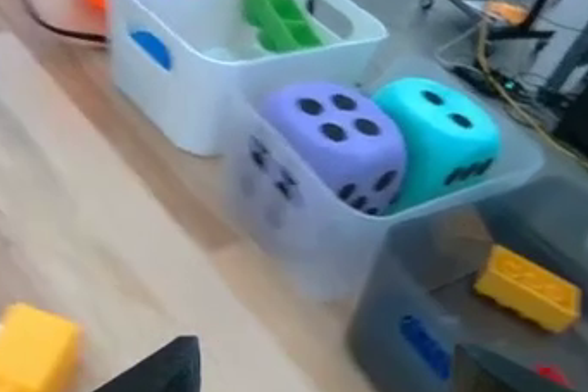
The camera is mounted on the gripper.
To push the cyan die @ 452,135 off the nearer of the photo's left and right edges, which side of it do I poke, left or right?
Answer: Left.
If you rotated the image a full 360 degrees, which side of the purple die @ 345,137 would the yellow brick @ 518,282 be on, right or left?
Answer: Right.
If my eyes are on the purple die @ 345,137 and I'm where the camera is, should I glance left or right to spot the cyan die @ 452,135?
Answer: Right.
Suppose the wrist-camera picture is spun 180 degrees. Of the cyan die @ 452,135 or the yellow brick @ 518,282, which ends up closer to the image's bottom?
Answer: The cyan die.
With y pointing up, when moving the mouse from the cyan die @ 452,135 to the yellow brick @ 518,282, is the vertical offset negative or positive?
Answer: Negative.
Hit the yellow brick @ 518,282 from its left side, as seen in the image: would it move toward the picture's middle?
Answer: No.
